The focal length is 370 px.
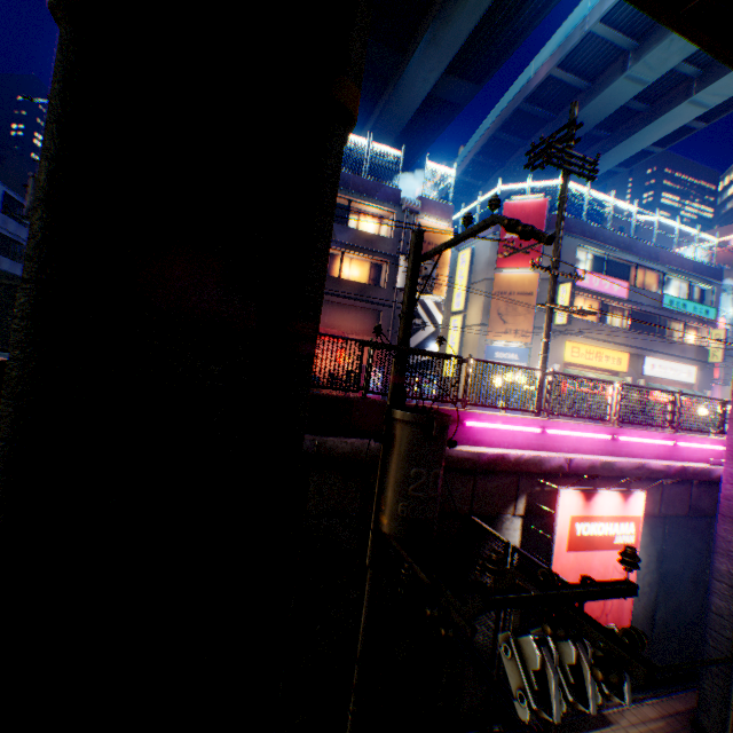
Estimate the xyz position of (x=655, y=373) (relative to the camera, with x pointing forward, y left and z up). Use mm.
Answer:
(25703, -20281, -522)

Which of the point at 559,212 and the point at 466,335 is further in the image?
the point at 466,335

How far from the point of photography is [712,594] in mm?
9078

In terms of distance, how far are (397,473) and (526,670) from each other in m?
2.49

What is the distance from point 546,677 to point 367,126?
138ft

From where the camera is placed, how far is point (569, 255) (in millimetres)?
22797

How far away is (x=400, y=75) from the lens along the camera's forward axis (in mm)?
27938

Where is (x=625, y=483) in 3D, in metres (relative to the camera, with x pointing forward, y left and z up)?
(9.48, -6.71, -3.04)

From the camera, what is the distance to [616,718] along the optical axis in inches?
355

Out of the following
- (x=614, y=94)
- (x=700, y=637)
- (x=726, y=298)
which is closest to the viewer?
(x=700, y=637)

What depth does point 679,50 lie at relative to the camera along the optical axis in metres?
21.8

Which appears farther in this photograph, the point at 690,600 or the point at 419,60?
the point at 419,60

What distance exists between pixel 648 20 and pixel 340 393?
2865 centimetres

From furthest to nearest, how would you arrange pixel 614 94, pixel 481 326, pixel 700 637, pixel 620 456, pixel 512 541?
pixel 614 94 > pixel 481 326 > pixel 700 637 > pixel 620 456 > pixel 512 541

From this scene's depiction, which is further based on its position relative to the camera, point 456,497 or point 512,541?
point 512,541

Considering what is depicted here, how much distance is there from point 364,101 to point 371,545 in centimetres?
3816

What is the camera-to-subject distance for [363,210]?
875 inches

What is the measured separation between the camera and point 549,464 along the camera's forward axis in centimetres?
843

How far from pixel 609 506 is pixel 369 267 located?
58.1 feet

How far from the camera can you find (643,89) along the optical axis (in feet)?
86.8

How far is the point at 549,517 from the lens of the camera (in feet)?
28.7

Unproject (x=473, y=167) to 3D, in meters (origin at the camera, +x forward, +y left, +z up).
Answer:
(39.06, -11.41, 21.18)

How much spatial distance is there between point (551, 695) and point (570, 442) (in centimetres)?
813
